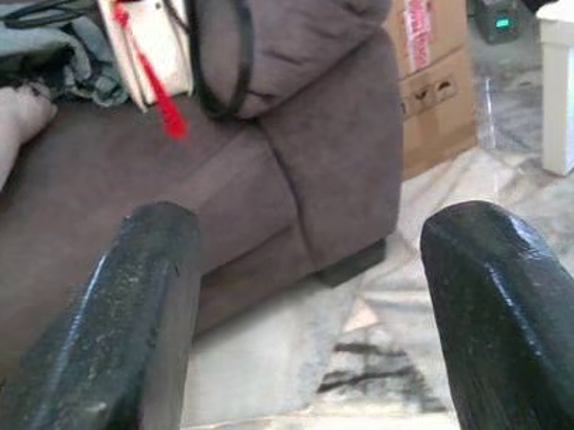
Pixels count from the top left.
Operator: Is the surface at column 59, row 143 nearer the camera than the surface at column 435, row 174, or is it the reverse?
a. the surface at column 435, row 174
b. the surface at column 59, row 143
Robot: b.
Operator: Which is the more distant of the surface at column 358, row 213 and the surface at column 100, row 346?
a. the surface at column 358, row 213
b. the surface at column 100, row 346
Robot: a.
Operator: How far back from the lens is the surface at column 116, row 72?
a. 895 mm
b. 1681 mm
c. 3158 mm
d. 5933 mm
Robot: a.
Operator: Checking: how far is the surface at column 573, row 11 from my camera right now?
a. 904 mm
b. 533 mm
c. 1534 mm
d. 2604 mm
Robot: a.
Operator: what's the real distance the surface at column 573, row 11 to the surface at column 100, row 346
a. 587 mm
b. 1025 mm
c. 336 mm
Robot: b.
